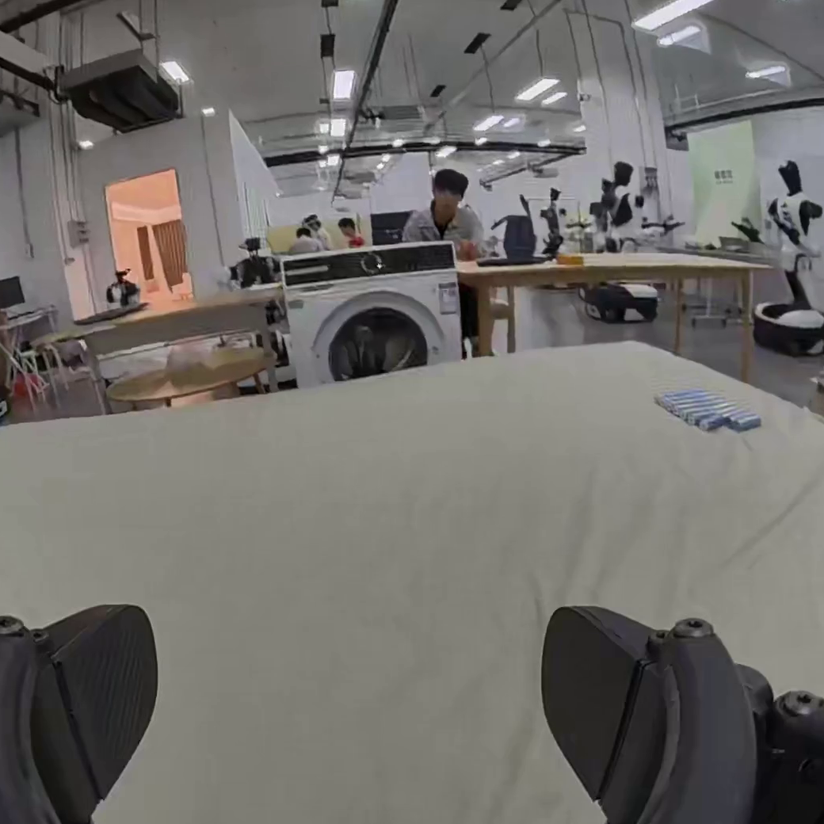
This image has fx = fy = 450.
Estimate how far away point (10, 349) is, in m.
3.719
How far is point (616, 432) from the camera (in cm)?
60.1
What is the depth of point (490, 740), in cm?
23.6
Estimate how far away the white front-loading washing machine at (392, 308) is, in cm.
151.8
